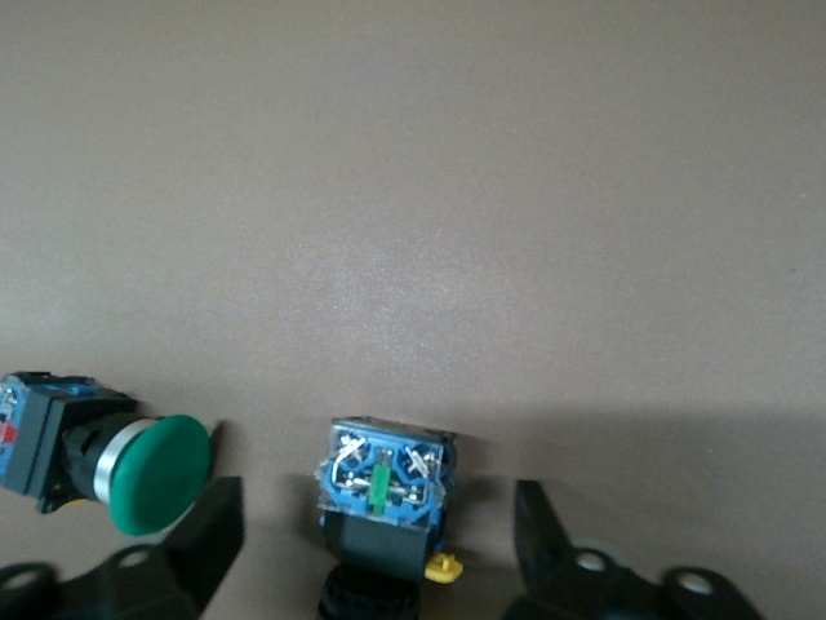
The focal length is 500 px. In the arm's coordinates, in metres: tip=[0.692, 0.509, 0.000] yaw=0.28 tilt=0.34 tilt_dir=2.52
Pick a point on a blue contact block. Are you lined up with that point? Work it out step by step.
Blue contact block: at (383, 485)
Where the gripper would land: (383, 493)
Error right in the picture ≈ 0.009 m
Error up in the picture ≈ 0.008 m
Picture right, in the arm's axes = (cos(yaw), sin(yaw)) = (cos(0.28), sin(0.28)) = (0.961, 0.276)
Picture up, in the arm's axes = (-sin(yaw), cos(yaw)) = (-0.276, 0.961)
Move = error right × picture right + error up × picture up = 0.009 × (0.961, 0.276) + 0.008 × (-0.276, 0.961) = (0.006, 0.010) m
New position = tip + move = (0.692, 0.509) + (0.006, 0.010) = (0.698, 0.519) m
Distance to move = √(0.006² + 0.010²) = 0.012 m
Lined up (within 0.02 m)? 0.012 < 0.02, so yes
